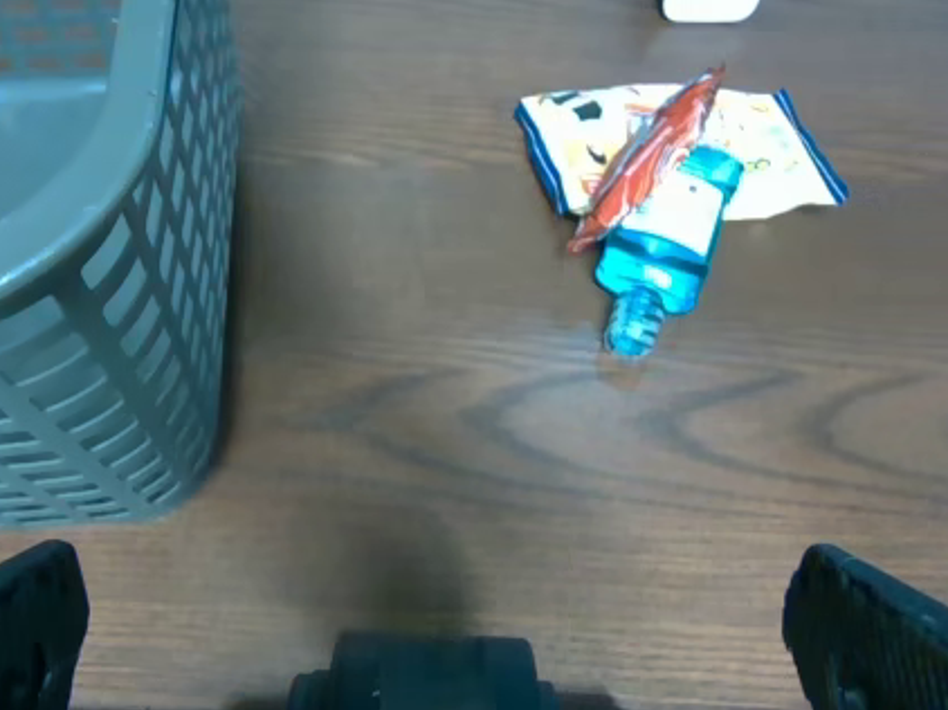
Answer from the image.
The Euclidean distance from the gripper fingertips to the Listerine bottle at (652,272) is 41 centimetres.
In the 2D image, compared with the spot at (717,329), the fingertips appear lower.
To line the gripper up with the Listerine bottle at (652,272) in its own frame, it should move 15 centimetres right and 10 centimetres down.
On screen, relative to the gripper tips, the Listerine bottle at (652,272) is higher.
